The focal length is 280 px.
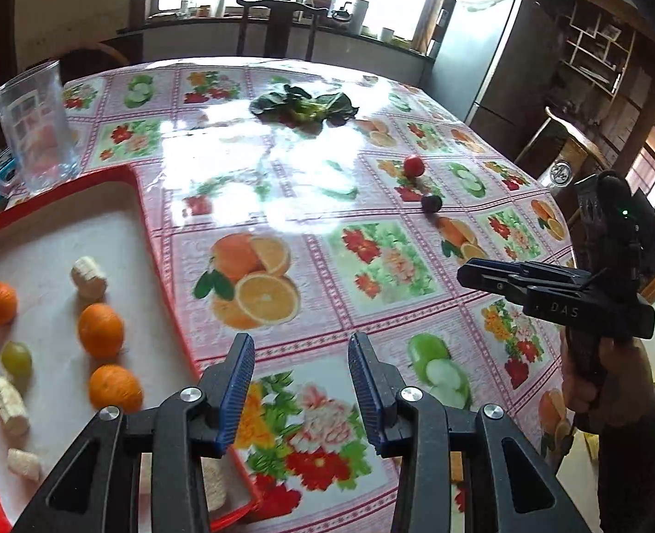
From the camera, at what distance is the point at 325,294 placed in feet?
0.73

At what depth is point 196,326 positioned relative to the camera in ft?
0.58

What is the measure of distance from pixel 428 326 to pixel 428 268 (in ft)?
0.22

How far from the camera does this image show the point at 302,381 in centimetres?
17.5

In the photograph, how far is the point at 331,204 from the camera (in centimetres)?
29.4

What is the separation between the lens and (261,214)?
25.9 cm

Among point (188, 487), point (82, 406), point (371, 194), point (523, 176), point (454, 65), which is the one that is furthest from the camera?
point (454, 65)

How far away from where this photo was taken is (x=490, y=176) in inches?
16.90

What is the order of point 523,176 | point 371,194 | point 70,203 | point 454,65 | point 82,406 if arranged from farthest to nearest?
point 454,65 → point 523,176 → point 371,194 → point 70,203 → point 82,406

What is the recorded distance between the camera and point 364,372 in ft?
0.30

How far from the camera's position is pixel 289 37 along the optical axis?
1138 mm

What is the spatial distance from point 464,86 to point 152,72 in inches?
64.00

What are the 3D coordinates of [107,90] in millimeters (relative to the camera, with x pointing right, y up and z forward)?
(-350, 293, 288)

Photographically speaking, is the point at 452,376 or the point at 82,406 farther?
the point at 452,376

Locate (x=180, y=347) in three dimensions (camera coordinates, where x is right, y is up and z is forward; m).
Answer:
(-0.095, -0.054, 0.163)

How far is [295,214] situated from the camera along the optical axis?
27.0 centimetres

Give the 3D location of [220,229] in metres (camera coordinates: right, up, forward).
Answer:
(-0.093, 0.032, 0.235)

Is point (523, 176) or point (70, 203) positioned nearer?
point (70, 203)

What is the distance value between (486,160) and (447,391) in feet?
1.56

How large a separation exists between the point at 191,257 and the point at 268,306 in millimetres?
76

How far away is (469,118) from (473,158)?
1.16 metres

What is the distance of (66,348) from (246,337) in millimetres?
151

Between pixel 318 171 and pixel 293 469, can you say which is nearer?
pixel 293 469
